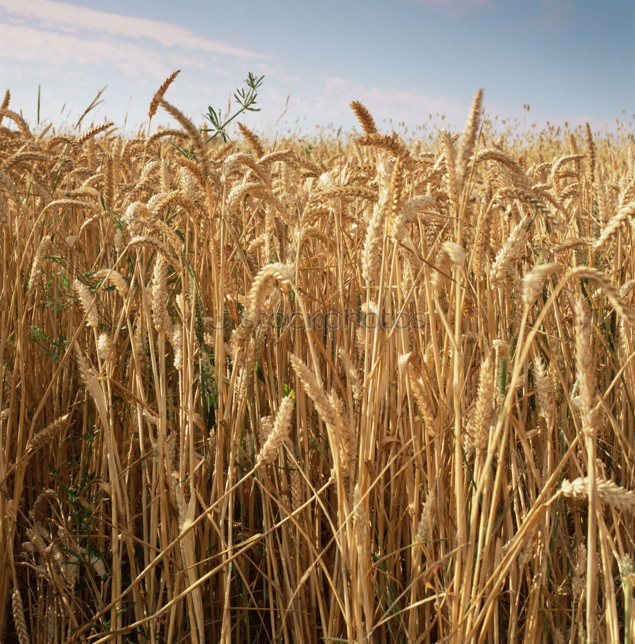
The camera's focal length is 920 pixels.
If you stretched a string from the point at 603,487 straight to the sunlit wheat ear at 585,367, how long would it be?
12.2 cm
How far from the camera would you say the sunlit wheat ear at 585,367 is?
67.1 cm
I need to know if the point at 396,227 is closer than 100 cm to the camera.
yes
Need depth of the point at 603,487 from the camera.
73.4 cm
